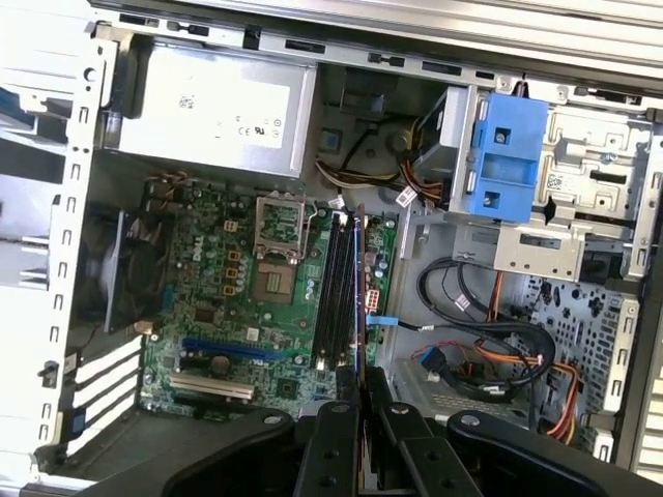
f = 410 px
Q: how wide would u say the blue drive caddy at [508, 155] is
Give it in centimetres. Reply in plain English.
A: The blue drive caddy at [508, 155] measures 4.6 centimetres across.
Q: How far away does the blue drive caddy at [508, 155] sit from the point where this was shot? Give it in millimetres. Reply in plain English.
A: The estimated depth of the blue drive caddy at [508, 155] from the camera is 272 millimetres.
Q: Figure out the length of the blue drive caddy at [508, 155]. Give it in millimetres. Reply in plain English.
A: Lengthwise, the blue drive caddy at [508, 155] comes in at around 81 millimetres.
